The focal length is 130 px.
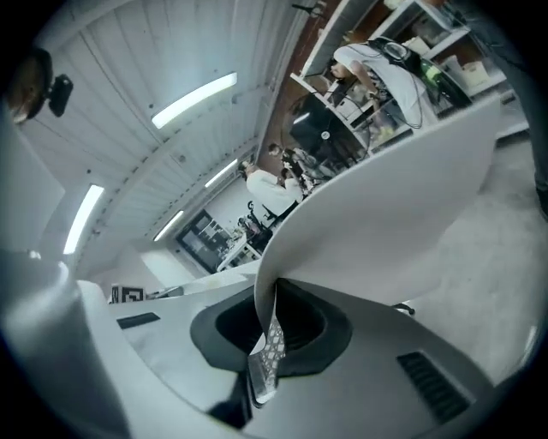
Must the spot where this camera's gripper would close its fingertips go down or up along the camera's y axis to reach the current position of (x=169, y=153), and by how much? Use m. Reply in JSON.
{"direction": "up", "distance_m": 1.078}

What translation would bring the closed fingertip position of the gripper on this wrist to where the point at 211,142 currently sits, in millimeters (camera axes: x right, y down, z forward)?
(-1491, -1752, 2539)

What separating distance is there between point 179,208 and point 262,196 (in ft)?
10.323

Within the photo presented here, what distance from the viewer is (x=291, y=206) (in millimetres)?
1744

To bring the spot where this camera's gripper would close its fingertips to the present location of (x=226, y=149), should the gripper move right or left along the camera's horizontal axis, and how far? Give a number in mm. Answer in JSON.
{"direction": "left", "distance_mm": 1414}

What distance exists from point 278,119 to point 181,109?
8.026ft

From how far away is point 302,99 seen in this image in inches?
77.48

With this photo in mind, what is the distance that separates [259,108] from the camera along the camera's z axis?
2812 millimetres

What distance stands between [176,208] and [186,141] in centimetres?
222.8

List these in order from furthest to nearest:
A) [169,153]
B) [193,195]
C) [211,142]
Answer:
[193,195]
[211,142]
[169,153]

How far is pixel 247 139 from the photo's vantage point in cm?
392.2

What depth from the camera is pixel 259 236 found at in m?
2.677

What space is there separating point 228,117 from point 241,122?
0.577 m

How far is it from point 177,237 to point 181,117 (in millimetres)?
4410

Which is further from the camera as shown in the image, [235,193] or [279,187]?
[235,193]

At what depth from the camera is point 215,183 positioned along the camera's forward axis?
174.56 inches

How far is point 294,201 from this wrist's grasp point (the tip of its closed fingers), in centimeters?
168.2

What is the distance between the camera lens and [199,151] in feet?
8.365

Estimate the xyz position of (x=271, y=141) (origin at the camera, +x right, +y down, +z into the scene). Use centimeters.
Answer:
(-11.7, -231.8, 374.8)

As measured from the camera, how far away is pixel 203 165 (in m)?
3.194

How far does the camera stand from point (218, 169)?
148.49 inches

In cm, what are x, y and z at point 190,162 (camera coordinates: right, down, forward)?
(-198.5, -123.7, 262.5)

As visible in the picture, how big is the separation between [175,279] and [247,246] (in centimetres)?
289.7

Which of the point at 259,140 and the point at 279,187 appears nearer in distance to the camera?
the point at 279,187

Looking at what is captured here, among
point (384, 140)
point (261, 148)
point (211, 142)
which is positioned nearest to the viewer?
point (384, 140)

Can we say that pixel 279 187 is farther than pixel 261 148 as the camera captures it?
No

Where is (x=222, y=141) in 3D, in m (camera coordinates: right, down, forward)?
(-1.362, -1.894, 2.972)
